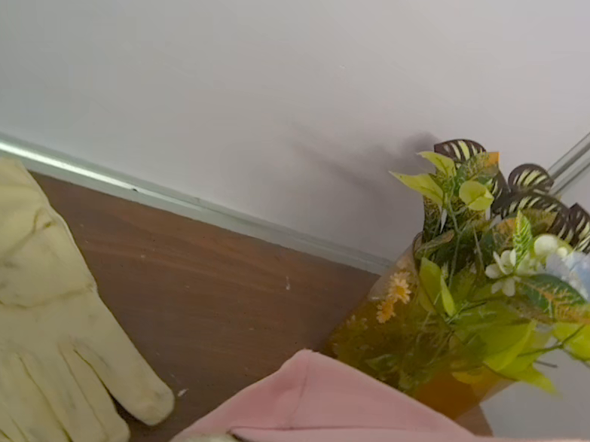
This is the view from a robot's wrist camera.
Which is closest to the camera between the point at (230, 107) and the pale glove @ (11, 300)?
the pale glove @ (11, 300)
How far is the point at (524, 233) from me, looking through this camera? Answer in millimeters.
Approximately 382 millimeters.
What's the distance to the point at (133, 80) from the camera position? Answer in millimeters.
480 millimeters from the camera.
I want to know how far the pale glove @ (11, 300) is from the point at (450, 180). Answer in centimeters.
Roughly 33.9 centimeters in a straight line.
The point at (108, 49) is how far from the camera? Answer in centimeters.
Close to 45.7 centimeters.
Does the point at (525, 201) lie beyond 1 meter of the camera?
Nope
